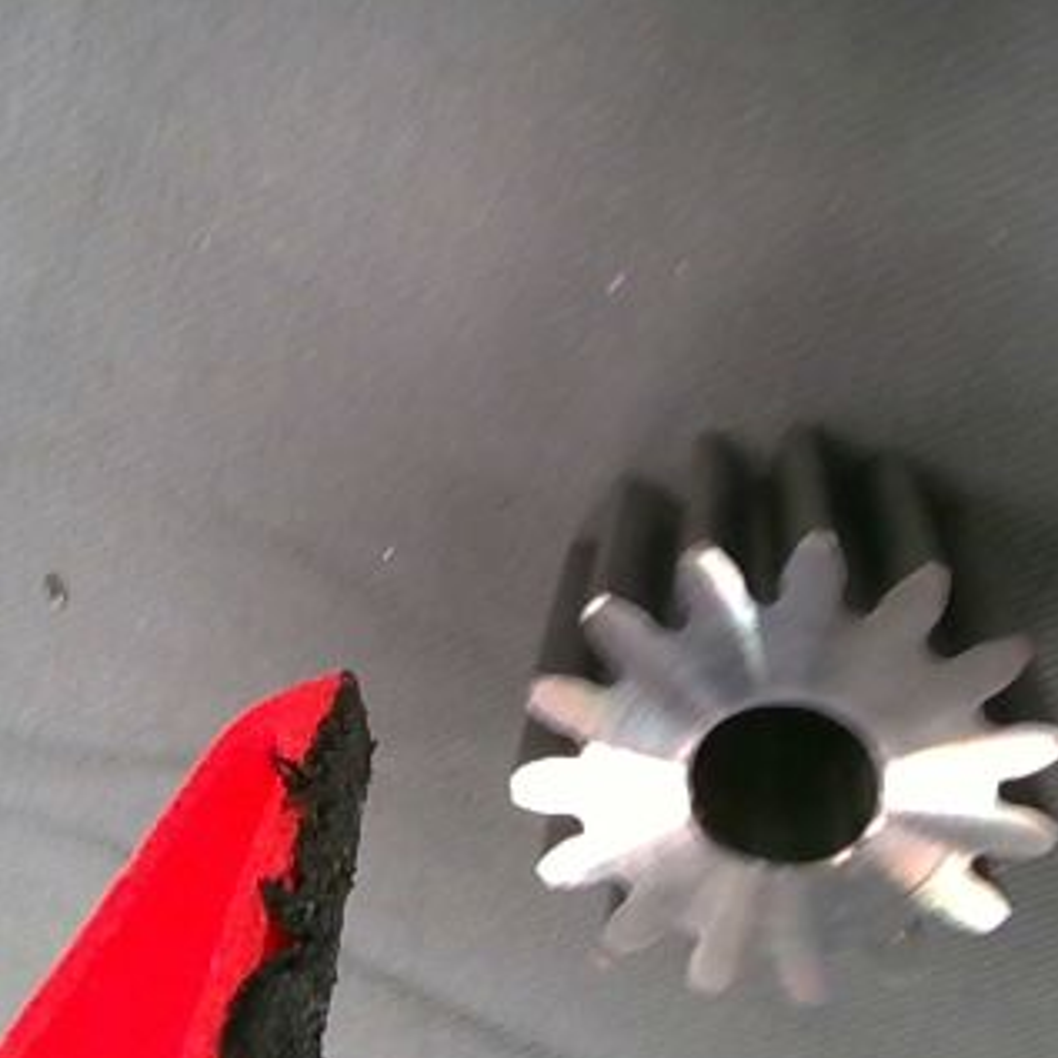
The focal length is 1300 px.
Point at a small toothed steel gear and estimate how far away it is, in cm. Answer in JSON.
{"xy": [779, 772], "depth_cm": 10.2}
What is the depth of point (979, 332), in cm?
11.1
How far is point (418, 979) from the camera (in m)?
0.14
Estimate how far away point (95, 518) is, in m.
0.12
